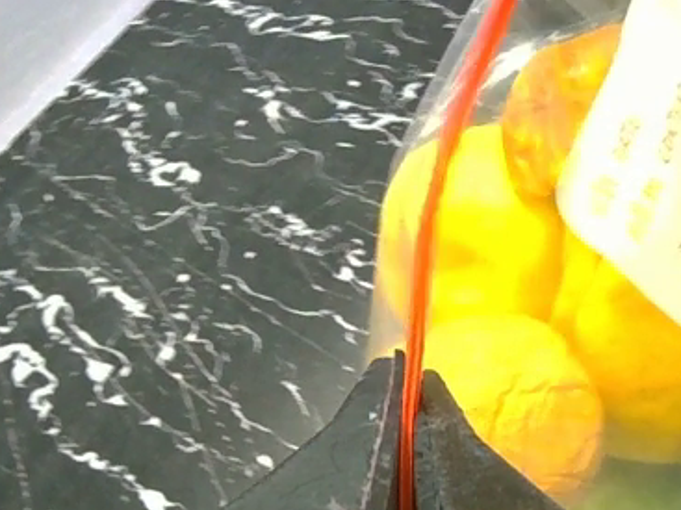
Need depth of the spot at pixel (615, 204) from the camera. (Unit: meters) about 0.177 m
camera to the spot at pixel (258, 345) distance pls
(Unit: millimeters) about 497 mm
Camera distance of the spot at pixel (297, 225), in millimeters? about 540 mm
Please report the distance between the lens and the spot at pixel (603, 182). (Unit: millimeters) about 179 mm
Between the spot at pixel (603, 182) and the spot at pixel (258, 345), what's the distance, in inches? about 13.6 in
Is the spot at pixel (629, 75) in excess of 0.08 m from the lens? yes
